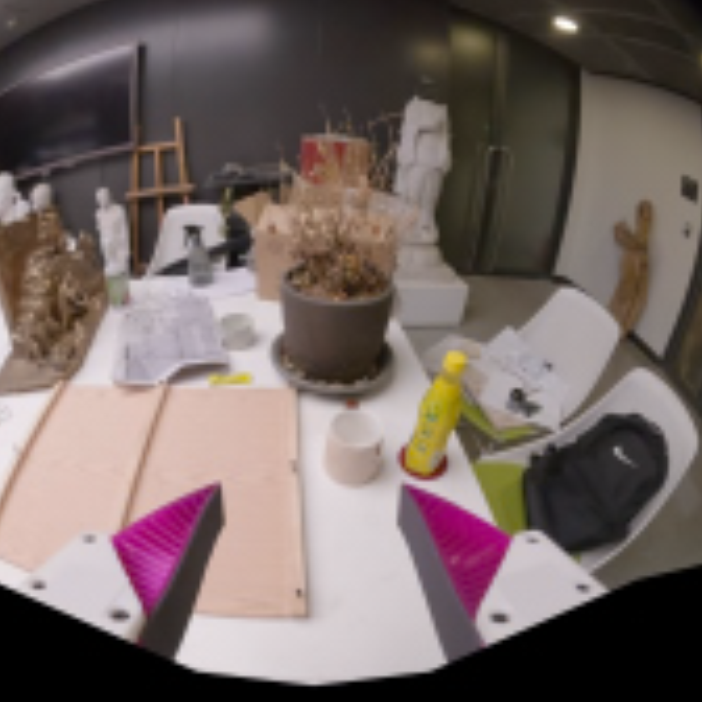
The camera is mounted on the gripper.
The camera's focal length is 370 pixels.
(1) Would the spot at pixel <486, 419> be more than 1.9 m from the camera in this shot?
Solution: No
(2) Tell me the distance between the camera and the spot at pixel <574, 373>.
Solution: Around 1.21 m
(3) Quick check: how far is the spot at pixel <198, 139> from the spot at pixel <35, 319>?
Solution: Around 2.10 m
(4) Say which is nearer to the lens: the spot at pixel <35, 319> or the spot at pixel <419, 77>.
Solution: The spot at pixel <35, 319>
(5) Of the spot at pixel <566, 369> and the spot at pixel <390, 231>, which one is farther from the camera?
Solution: The spot at pixel <566, 369>
(6) Give me the range from the camera to the spot at pixel <198, 139>.
Solution: Around 2.12 m
